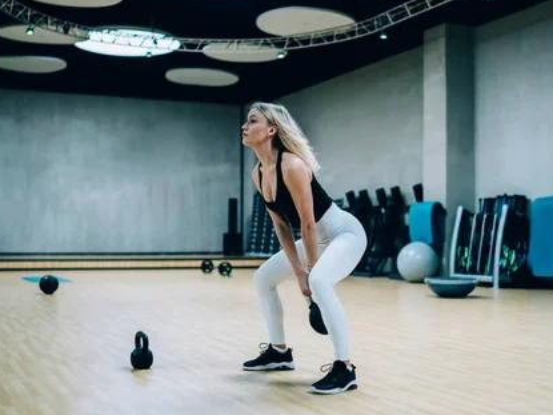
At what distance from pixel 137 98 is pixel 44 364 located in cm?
1199

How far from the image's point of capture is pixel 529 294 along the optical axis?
7.56 m

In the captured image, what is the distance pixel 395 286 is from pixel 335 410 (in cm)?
636

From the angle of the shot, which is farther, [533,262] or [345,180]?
[345,180]

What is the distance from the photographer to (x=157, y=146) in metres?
15.0

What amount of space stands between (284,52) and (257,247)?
5411 mm

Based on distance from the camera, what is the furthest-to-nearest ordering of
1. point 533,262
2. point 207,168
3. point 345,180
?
point 207,168
point 345,180
point 533,262

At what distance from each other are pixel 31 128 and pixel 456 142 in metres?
8.67

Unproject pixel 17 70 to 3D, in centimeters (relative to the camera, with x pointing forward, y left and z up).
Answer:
(1212, 436, 232)

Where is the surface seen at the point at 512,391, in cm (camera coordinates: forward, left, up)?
(286, -97, -76)

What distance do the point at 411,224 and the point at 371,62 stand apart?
3.32m

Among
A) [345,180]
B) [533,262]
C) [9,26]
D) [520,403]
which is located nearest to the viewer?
[520,403]

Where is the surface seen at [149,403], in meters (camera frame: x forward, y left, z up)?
(2.72, 0.49, -0.75)

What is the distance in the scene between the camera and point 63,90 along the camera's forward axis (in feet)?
46.7

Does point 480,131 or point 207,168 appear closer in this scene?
point 480,131

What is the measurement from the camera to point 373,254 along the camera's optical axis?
34.7 ft

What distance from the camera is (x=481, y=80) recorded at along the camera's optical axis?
956 centimetres

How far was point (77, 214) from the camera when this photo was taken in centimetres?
1432

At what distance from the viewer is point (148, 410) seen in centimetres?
262

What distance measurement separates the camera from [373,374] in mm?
3261

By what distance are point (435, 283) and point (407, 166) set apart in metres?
3.95

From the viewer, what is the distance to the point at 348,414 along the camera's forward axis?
2.52 m
